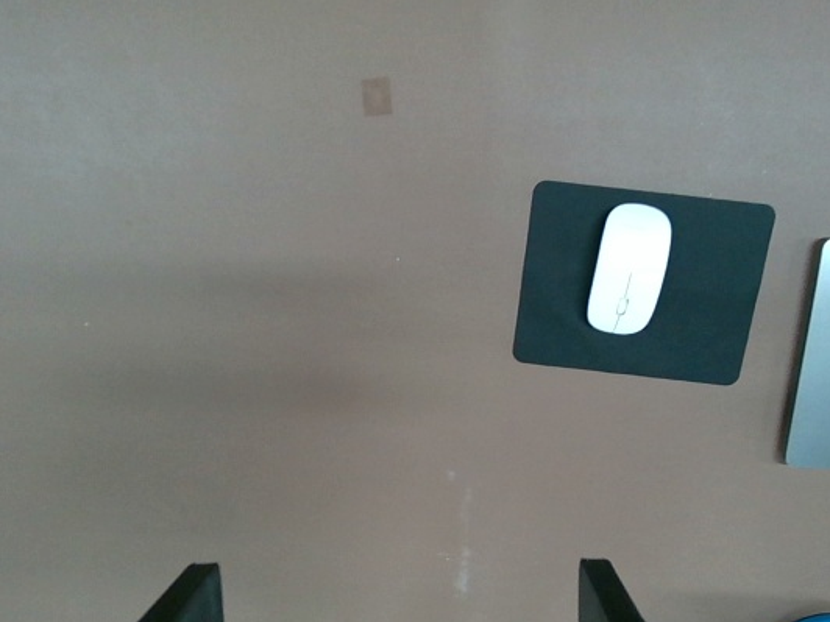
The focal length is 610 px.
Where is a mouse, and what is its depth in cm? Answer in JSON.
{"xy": [632, 259], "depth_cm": 51.0}
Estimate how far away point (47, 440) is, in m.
0.604
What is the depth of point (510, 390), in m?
0.564
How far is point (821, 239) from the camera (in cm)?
51.6
